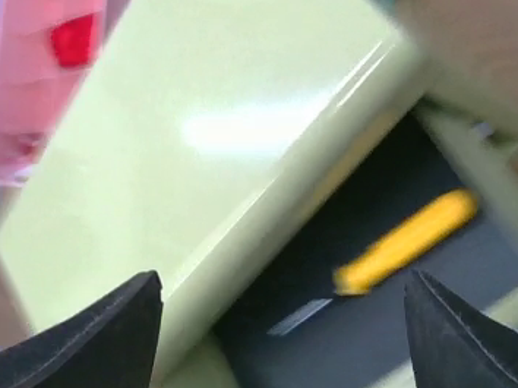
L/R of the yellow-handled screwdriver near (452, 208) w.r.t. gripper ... right
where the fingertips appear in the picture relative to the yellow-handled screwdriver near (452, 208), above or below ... below
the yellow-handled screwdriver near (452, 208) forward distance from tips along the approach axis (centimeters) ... 10.3
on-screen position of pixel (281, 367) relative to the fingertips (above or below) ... below
